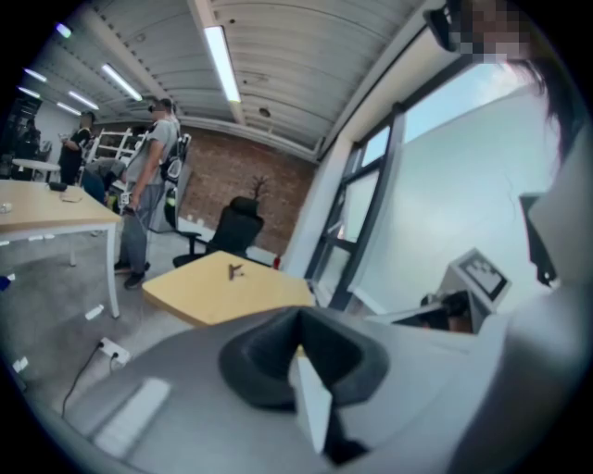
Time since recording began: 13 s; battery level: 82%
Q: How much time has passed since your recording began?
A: 13 seconds have passed since the recording began.
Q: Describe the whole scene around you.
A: I'm in a workspace with a grey floor, light wood-topped tables and a black office chair, with a brick wall at the back. People are standing on the left under strip lights, and large windows with dark frames are on the right. A dark, padded-looking gripper is close to me at the bottom of the view.
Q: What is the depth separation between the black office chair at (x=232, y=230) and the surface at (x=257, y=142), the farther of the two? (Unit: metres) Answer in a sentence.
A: It's 1.29 meters farther away.
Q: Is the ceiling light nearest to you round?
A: No, it is a long, straight strip light.
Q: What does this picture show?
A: It shows a wide fisheye view of an indoor workspace with wooden-topped tables, a black office chair, people on the left and big windows on the right.
